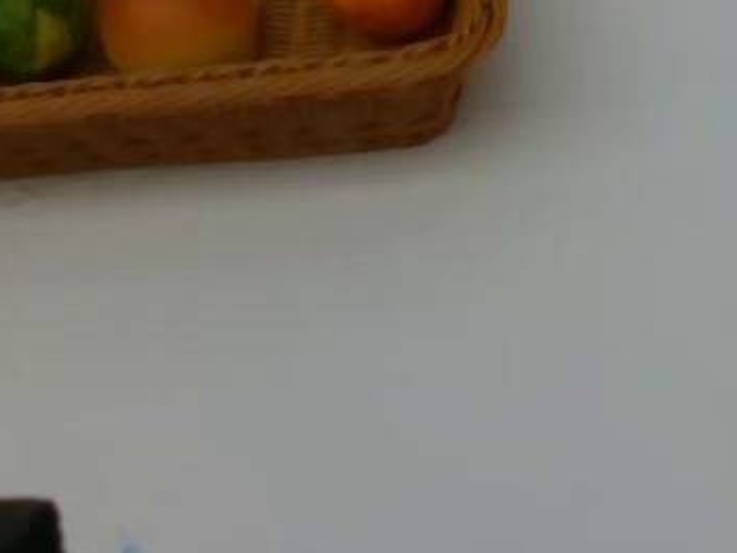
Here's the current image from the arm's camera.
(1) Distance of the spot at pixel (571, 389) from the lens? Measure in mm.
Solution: 452 millimetres
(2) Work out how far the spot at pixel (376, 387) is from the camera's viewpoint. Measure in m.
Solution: 0.467 metres
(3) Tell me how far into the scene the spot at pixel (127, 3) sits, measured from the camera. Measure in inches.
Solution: 21.5 inches
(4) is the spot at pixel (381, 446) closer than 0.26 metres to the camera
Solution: no
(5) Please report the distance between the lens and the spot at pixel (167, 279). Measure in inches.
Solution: 20.5 inches
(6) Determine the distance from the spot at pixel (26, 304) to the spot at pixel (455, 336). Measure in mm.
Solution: 174 millimetres
